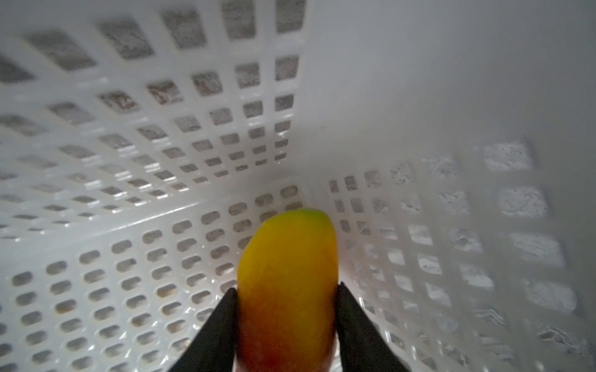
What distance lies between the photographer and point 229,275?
0.384 feet

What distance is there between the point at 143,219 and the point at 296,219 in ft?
0.266

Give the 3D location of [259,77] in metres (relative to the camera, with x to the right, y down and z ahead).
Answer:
(-0.007, -0.024, 0.052)

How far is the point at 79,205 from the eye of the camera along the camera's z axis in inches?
3.30

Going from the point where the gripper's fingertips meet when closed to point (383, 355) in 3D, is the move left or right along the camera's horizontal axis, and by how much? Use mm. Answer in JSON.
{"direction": "right", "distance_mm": 28}

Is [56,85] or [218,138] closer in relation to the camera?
[56,85]

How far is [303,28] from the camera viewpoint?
0.143ft

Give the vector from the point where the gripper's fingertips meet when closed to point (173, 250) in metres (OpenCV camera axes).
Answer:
(-0.061, -0.015, 0.019)

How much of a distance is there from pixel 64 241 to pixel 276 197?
10.7cm

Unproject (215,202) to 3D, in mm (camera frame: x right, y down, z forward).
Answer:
(-40, 12, 116)

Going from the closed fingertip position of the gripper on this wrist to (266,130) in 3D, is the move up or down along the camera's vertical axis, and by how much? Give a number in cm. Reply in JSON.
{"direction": "up", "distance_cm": 6.8}

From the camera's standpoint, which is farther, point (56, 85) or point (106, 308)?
point (106, 308)

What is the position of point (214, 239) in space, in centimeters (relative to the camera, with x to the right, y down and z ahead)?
(-4.1, 3.2, 11.8)

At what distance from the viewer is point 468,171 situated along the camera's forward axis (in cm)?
4.7

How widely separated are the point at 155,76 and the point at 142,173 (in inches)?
1.89

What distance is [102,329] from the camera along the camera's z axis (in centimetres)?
10.8

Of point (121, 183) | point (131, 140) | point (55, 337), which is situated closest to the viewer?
point (131, 140)

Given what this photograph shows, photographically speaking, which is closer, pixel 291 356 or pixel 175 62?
pixel 175 62

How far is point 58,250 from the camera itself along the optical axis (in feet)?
0.342

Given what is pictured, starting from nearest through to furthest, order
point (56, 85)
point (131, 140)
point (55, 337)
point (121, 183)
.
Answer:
point (56, 85)
point (131, 140)
point (121, 183)
point (55, 337)

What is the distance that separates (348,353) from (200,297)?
0.262 ft

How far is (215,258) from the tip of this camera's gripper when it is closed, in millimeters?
46

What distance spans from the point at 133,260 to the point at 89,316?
32 mm

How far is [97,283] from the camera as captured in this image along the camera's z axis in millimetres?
108

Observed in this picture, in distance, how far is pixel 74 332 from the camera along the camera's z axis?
106mm

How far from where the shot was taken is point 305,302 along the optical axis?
78 millimetres

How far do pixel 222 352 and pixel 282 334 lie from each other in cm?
2.0
